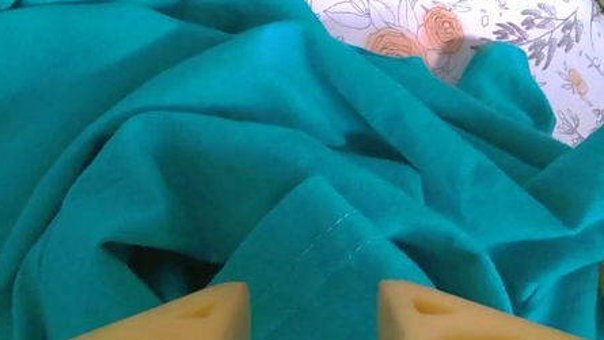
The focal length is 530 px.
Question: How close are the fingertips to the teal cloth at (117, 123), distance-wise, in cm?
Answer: About 7.3 cm.

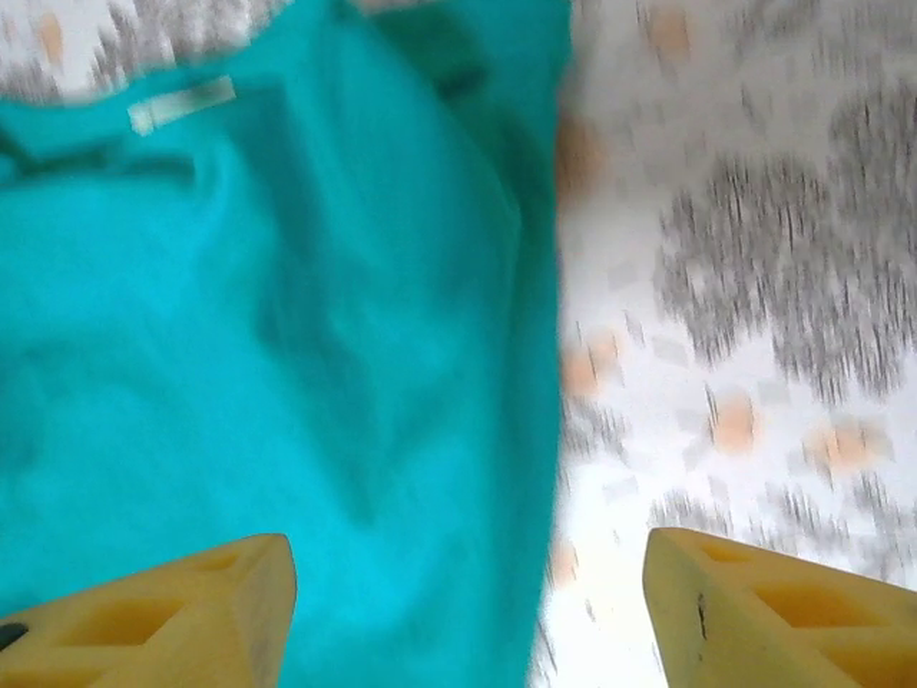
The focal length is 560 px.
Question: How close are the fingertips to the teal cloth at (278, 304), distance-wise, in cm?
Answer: About 12.2 cm.

